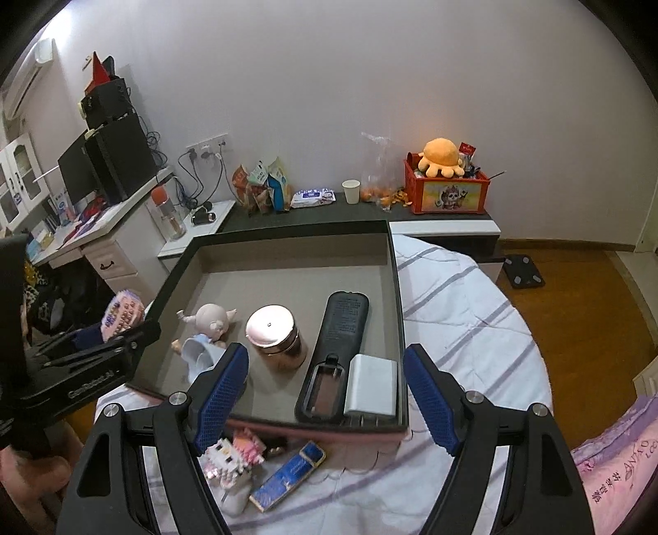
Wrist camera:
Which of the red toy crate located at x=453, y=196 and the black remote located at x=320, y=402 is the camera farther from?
red toy crate
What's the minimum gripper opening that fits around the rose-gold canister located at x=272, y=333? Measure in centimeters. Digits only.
3.9
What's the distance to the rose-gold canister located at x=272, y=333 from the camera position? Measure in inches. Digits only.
7.8
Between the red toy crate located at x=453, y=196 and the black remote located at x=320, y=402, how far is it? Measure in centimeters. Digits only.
88.8
